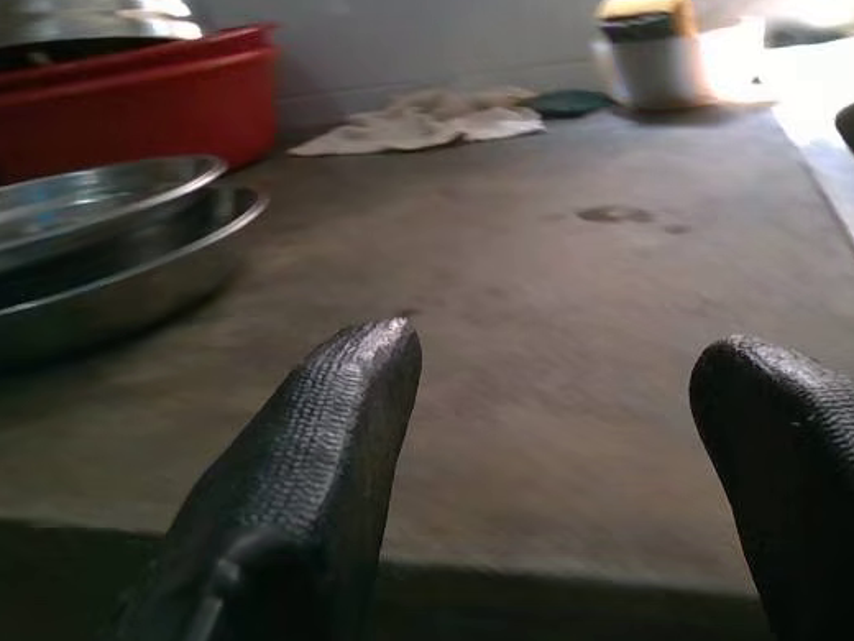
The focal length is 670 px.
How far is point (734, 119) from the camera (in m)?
0.486
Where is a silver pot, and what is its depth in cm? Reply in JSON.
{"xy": [32, 10], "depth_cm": 50.5}
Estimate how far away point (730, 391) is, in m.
0.093
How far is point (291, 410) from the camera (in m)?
0.069
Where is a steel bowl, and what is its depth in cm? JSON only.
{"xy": [107, 291], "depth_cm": 24.4}
